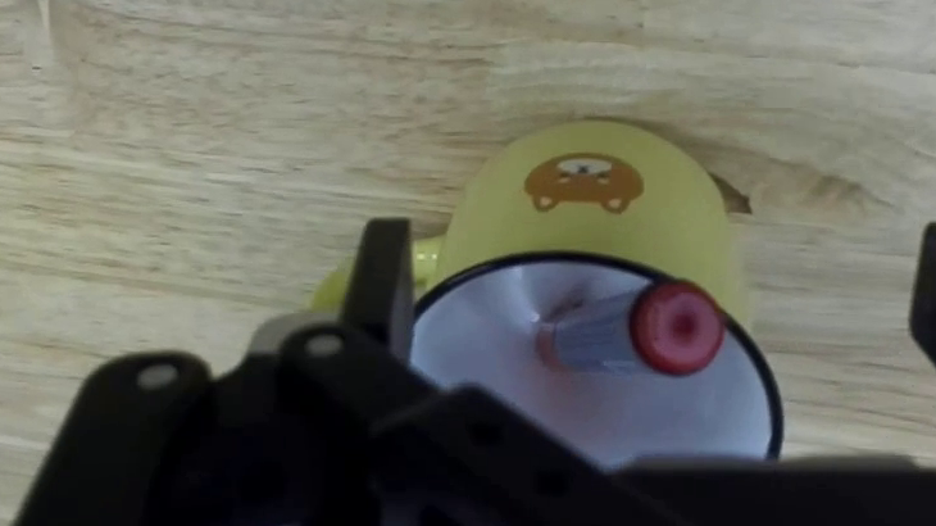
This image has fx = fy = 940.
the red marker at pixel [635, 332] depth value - 7 in
